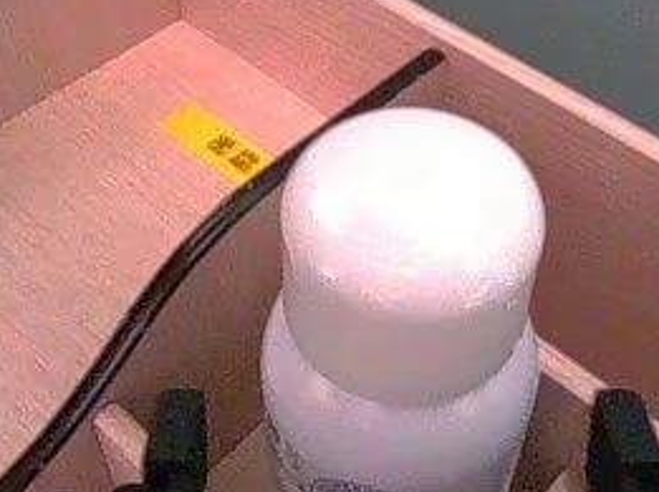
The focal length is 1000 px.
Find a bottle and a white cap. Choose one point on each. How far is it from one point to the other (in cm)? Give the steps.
Bottle: at (400, 346), depth ≈ 12.7 cm
White cap: at (412, 215), depth ≈ 12.7 cm
Offset across the image ≈ 1.7 cm
Depth offset = 12.7 − 12.7 = 0.0 cm
Straight-line distance = √(offset across the image² + depth offset²) = √(1.7² + 0.0²) = 1.7 cm
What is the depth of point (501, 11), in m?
0.365
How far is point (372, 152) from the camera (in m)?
0.136
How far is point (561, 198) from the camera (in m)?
0.240
